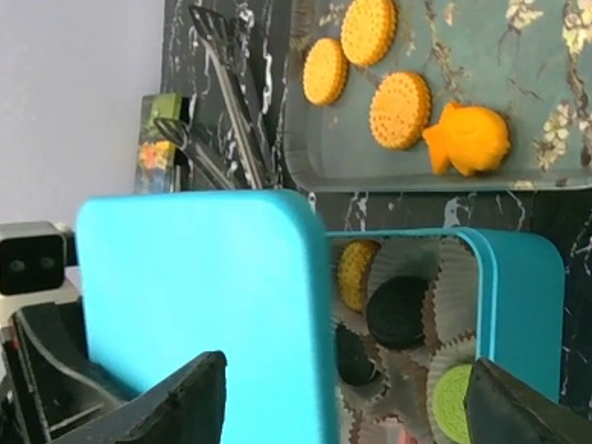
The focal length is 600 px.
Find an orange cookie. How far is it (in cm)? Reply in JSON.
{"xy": [404, 99], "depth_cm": 36.1}
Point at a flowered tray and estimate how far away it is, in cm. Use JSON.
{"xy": [556, 23], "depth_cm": 29.0}
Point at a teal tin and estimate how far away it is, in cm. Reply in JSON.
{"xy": [204, 271], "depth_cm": 25.9}
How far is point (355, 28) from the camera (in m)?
0.40
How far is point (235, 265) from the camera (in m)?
0.24
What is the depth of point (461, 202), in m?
0.35
